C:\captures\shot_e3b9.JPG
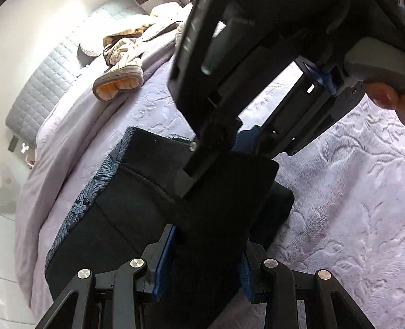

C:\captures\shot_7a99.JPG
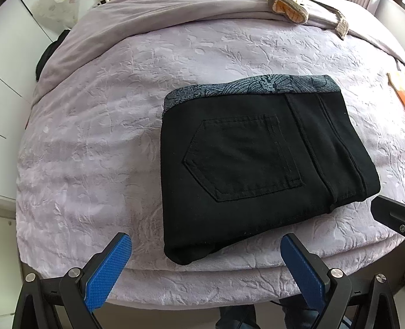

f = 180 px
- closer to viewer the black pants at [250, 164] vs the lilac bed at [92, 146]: the black pants
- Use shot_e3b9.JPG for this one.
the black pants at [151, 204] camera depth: 0.134 m
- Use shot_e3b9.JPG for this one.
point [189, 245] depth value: 0.107 m
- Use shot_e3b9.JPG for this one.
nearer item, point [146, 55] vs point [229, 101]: point [229, 101]
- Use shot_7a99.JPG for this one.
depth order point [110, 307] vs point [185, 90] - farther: point [110, 307]
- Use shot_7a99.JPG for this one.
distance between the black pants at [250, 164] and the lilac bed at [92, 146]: 0.271 m
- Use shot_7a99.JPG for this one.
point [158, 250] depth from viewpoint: 0.211 m
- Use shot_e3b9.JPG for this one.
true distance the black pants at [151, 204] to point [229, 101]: 0.100 m
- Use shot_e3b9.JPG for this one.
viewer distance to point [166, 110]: 0.287 m
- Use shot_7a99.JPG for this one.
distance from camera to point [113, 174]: 0.261 m
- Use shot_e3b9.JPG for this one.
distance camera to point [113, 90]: 0.340 m
